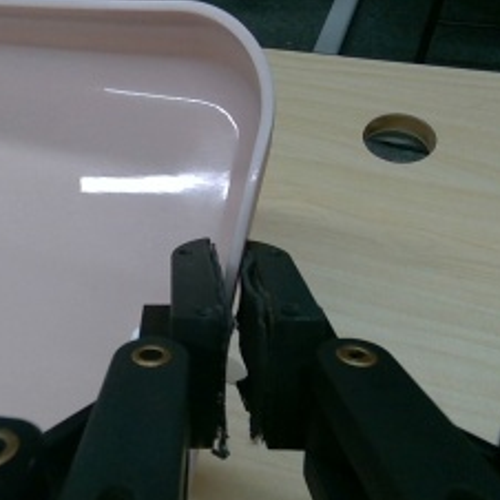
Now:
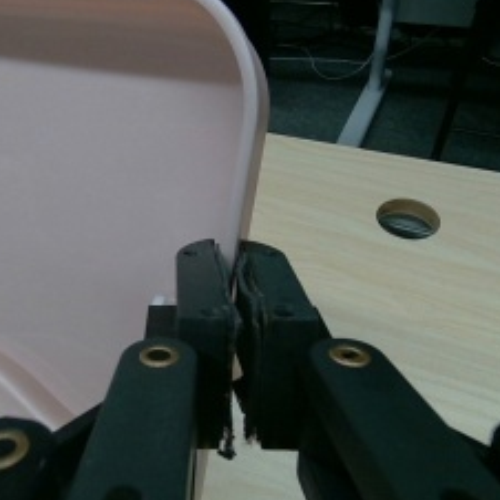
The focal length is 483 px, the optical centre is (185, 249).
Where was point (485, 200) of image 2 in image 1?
[487, 109]
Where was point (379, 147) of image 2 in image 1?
[360, 50]
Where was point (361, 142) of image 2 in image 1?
[340, 47]
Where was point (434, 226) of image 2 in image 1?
[429, 144]
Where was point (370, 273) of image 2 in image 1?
[358, 207]
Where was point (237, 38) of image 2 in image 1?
moved
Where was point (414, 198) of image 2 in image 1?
[406, 112]
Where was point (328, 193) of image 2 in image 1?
[307, 114]
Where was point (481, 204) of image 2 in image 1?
[482, 114]
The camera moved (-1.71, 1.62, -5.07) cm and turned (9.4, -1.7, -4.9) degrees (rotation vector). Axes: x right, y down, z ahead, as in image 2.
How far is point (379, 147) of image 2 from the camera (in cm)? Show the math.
Same point in image 1: (360, 50)
Lens distortion: small
With the camera's turn undone = (360, 50) rotated by (-9.4, 1.7, 4.9) degrees = (380, 151)
Shift in y = 151 - 147 = 4 px, too small to triangulate
Estimated depth ~ 144.8 cm
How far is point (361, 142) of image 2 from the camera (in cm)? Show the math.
Same point in image 1: (340, 47)
Lens distortion: small
With the camera's turn undone = (340, 47) rotated by (-9.4, 1.7, 4.9) degrees = (361, 147)
Shift in y = 147 - 142 = 5 px, too small to triangulate
Estimated depth ~ 146.8 cm
